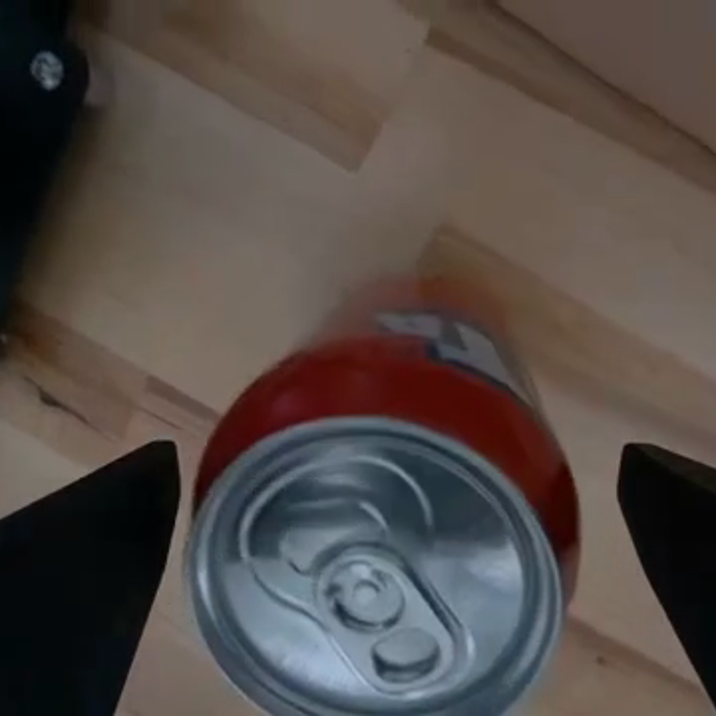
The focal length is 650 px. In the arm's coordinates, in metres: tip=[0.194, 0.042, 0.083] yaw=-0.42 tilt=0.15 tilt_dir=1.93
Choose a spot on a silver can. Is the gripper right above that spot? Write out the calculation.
Silver can: at (374, 579)
Where the gripper would land: (413, 476)
Offset right in the picture ≈ -0.005 m
Offset up in the picture ≈ -0.010 m
Picture right, in the arm's axes = (cos(yaw), sin(yaw)) = (cos(-0.42), sin(-0.42)) = (0.913, -0.408)
Picture up, in the arm's axes = (-sin(yaw), cos(yaw)) = (0.408, 0.913)
Move = offset right × picture right + offset up × picture up = -0.005 × (0.913, -0.408) + (-0.010) × (0.408, 0.913) = (-0.009, -0.007) m
Goal = tip + move = (0.194, 0.042) + (-0.009, -0.007) = (0.185, 0.035) m
Distance to move = √((-0.009)² + (-0.007)²) = 0.011 m
Lined up (within 0.02 m)? 0.011 < 0.02, so yes
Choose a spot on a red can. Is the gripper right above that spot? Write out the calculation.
Red can: at (392, 410)
Where the gripper would land: (413, 476)
Offset right in the picture ≈ -0.002 m
Offset up in the picture ≈ 0.015 m
Picture right, in the arm's axes = (cos(yaw), sin(yaw)) = (cos(-0.42), sin(-0.42)) = (0.913, -0.408)
Picture up, in the arm's axes = (-sin(yaw), cos(yaw)) = (0.408, 0.913)
Move = offset right × picture right + offset up × picture up = -0.002 × (0.913, -0.408) + 0.015 × (0.408, 0.913) = (0.004, 0.015) m
Goal = tip + move = (0.194, 0.042) + (0.004, 0.015) = (0.198, 0.057) m
Distance to move = √(0.004² + 0.015²) = 0.016 m
Lined up (within 0.02 m)? 0.016 < 0.02, so yes
